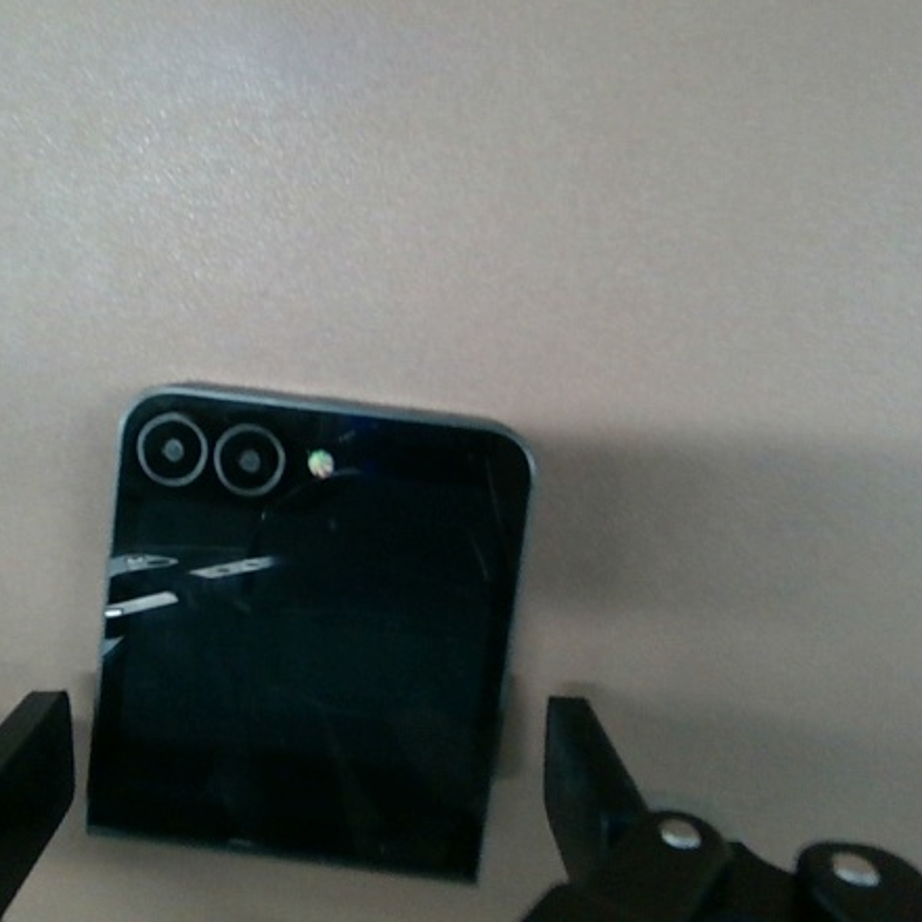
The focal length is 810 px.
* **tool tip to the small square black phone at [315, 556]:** 0.041 m
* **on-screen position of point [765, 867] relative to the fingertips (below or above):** below
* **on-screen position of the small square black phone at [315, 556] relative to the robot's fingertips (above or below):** above
